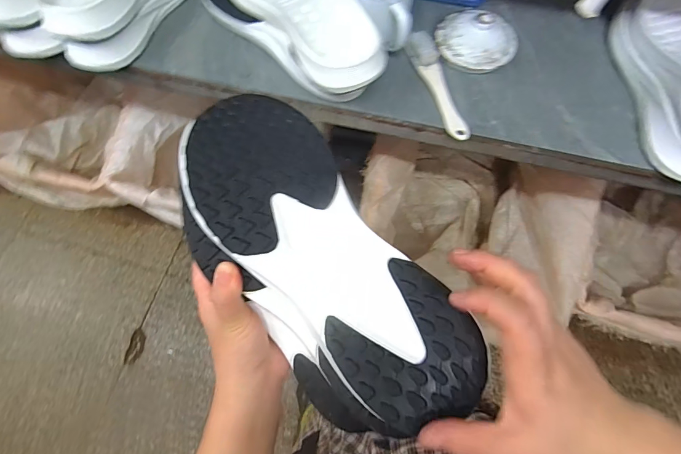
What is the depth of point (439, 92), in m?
0.466
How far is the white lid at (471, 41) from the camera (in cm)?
49.1
